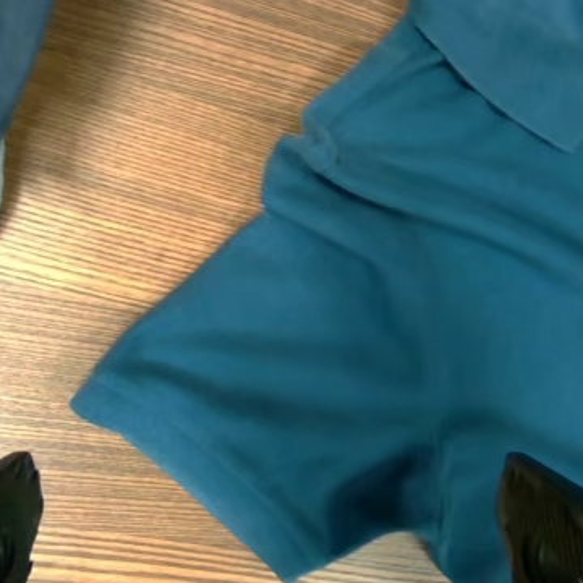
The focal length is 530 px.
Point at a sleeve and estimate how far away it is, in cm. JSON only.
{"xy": [256, 382], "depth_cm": 27.0}
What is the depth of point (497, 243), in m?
0.286
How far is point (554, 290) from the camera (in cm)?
30.1
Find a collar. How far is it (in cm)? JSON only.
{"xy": [525, 47], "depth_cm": 26.7}
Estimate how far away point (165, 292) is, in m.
0.253
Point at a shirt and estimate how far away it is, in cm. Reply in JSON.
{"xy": [496, 290], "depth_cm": 29.2}
